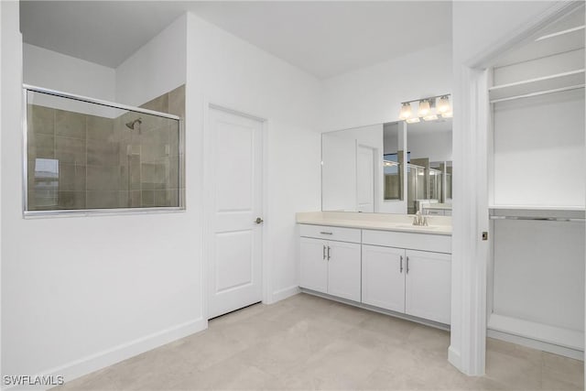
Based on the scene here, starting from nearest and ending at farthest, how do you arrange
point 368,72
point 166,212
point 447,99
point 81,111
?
1. point 81,111
2. point 166,212
3. point 447,99
4. point 368,72

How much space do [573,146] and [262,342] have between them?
274cm

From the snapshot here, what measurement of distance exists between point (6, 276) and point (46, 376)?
0.65m

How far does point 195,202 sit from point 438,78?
8.66ft

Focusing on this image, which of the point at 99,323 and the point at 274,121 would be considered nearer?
the point at 99,323

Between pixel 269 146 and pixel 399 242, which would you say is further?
pixel 269 146

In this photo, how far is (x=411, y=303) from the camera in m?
2.74

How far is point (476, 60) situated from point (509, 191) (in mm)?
1194

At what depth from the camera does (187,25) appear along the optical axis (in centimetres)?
260

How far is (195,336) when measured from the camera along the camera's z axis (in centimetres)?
254

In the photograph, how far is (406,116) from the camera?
128 inches

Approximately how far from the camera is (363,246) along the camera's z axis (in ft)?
10.1

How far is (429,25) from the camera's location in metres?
2.76

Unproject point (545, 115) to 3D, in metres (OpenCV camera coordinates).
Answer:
(1.93, -0.61, 2.37)

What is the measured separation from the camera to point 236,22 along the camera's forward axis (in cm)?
274

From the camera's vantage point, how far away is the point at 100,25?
277cm

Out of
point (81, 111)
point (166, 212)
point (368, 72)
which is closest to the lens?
point (81, 111)

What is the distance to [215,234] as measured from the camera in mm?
2941

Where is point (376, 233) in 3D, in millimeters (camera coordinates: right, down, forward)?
(799, 367, 2963)

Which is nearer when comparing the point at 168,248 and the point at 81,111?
the point at 81,111

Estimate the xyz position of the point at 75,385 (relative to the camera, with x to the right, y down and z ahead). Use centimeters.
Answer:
(-133, 116, 189)

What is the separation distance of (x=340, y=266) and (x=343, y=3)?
2393mm

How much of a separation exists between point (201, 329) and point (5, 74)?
220 cm
